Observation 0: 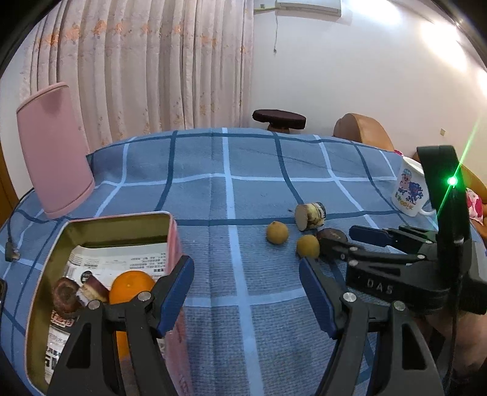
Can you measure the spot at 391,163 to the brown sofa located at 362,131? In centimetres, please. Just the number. 92.5
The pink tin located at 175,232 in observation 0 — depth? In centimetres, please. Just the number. 16.2
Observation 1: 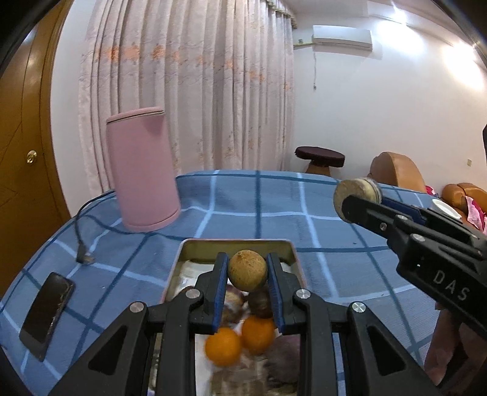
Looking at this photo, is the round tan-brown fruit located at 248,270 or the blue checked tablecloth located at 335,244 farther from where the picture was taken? blue checked tablecloth
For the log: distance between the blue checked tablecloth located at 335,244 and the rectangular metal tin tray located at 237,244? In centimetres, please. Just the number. 18.0
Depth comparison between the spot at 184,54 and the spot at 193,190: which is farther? spot at 184,54
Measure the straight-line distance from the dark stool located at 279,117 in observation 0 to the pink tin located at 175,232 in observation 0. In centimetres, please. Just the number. 196.9
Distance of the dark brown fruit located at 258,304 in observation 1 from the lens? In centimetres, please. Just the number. 15.3
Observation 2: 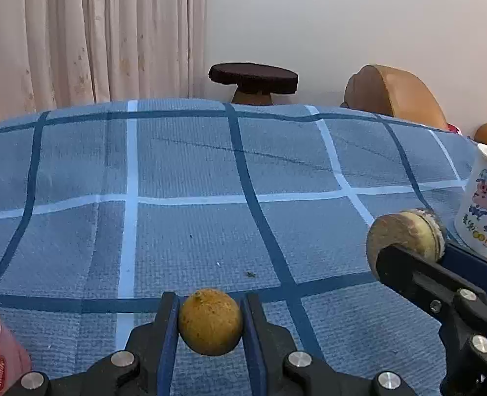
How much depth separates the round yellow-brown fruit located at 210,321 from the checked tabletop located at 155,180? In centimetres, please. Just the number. 16.2
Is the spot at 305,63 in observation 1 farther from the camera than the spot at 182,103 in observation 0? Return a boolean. True
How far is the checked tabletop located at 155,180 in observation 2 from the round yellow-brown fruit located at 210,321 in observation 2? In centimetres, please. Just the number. 18.6
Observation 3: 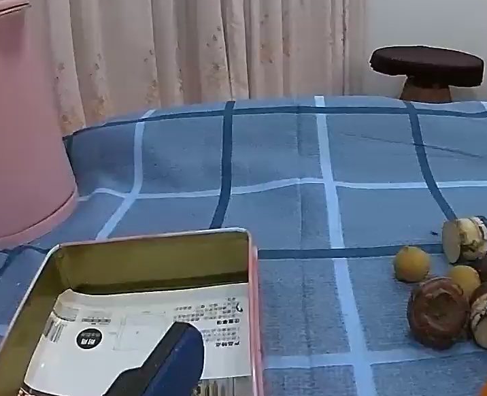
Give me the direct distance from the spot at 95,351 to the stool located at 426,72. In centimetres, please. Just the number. 205.1
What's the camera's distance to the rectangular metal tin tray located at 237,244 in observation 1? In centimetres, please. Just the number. 25.0
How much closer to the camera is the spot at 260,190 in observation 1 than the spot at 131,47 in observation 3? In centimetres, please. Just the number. 78.4
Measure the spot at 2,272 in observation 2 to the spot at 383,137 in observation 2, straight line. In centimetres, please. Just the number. 41.6
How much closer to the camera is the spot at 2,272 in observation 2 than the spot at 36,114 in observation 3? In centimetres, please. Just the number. 20.8
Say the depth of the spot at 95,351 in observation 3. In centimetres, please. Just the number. 24.9
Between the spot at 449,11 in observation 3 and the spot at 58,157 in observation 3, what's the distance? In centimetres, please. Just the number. 248.8
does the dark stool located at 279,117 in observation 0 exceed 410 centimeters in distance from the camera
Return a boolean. False
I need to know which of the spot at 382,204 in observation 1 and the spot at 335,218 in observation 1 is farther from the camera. spot at 335,218 in observation 1
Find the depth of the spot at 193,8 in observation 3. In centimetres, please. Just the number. 135.6
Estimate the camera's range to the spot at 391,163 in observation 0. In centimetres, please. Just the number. 37.8
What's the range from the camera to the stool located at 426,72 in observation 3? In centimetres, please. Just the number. 188.7
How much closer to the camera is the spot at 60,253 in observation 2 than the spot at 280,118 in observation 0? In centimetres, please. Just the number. 161.7
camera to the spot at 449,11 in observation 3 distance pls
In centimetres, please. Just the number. 214.6
